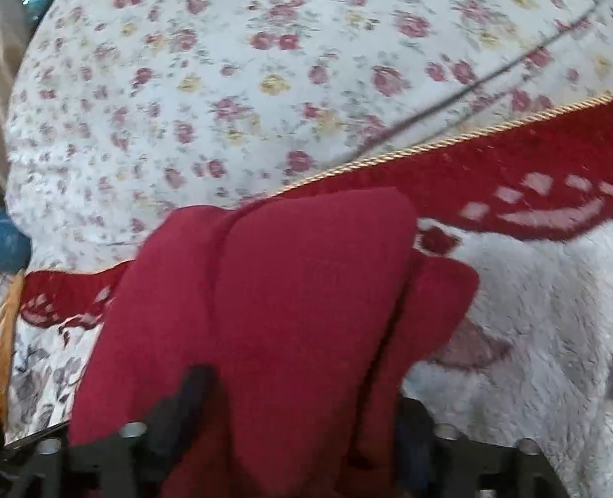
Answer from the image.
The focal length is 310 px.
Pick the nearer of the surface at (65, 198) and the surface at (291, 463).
The surface at (291, 463)

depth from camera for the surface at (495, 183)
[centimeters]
18.2 centimeters

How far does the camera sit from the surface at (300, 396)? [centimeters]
8.7 centimeters

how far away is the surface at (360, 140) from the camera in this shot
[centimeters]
26.2 centimeters

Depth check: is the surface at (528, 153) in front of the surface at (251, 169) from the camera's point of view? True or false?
True

